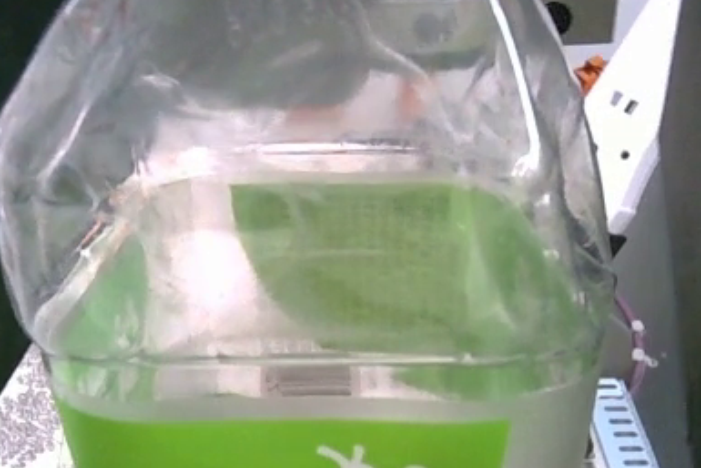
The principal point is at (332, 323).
> Taking the point where the gripper's fingers meet when closed as the origin, give the x, y, z location of the bottle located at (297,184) in m along the camera axes, x forward, y right, z down.
[-0.088, -0.004, -0.031]
